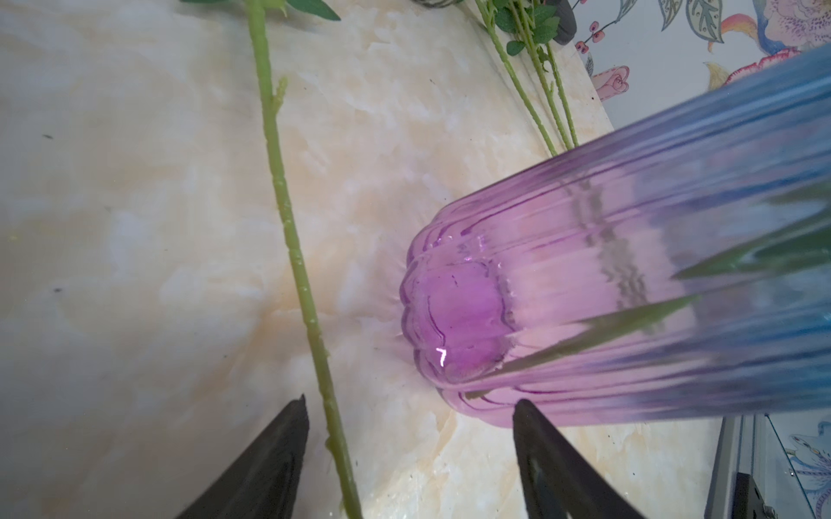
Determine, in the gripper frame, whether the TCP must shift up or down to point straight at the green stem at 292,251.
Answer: up
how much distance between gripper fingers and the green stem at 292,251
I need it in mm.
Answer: 80 millimetres
